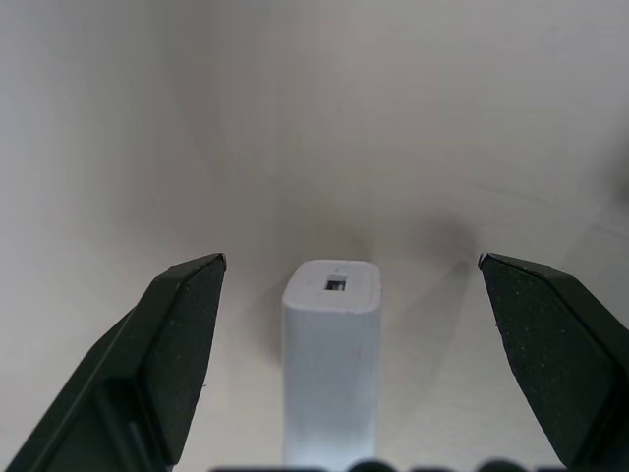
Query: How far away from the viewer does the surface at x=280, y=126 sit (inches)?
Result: 4.4 inches
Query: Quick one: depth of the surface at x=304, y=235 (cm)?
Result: 11.7 centimetres
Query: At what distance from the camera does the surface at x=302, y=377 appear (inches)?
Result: 3.7 inches
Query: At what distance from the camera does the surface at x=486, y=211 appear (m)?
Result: 0.109 metres
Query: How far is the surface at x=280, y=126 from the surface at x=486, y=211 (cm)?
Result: 6.3 centimetres
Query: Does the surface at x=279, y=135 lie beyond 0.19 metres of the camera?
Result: no
